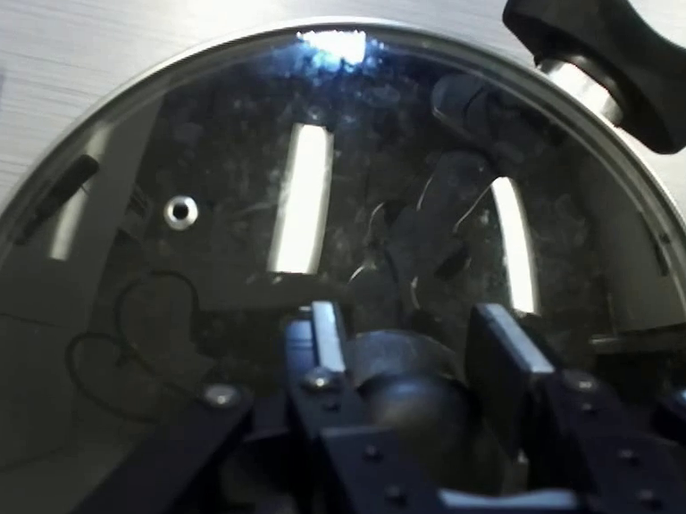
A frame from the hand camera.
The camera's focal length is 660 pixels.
Operator: Along the viewing direction, how far away is pixel (20,8)?
Robot: The depth is 28.7 centimetres.
Operator: Need to know the nearer one: pixel (637,70) or pixel (151,81).
Robot: Looks like pixel (151,81).
Operator: Depth estimate for pixel (655,325), please.
Robot: Roughly 21.8 centimetres from the viewpoint.
Operator: Tell me the distance from the viewpoint to pixel (156,293).
Robot: About 19.2 centimetres.
Operator: Please report the distance between the lens and pixel (337,423).
Robot: I'd say 11.2 centimetres.
Operator: How far is pixel (292,61) from where the picture was taken?
Robot: Maybe 20.6 centimetres.
Operator: Estimate the true distance between pixel (292,61) and pixel (20,8).
Robot: 16.1 centimetres or so.
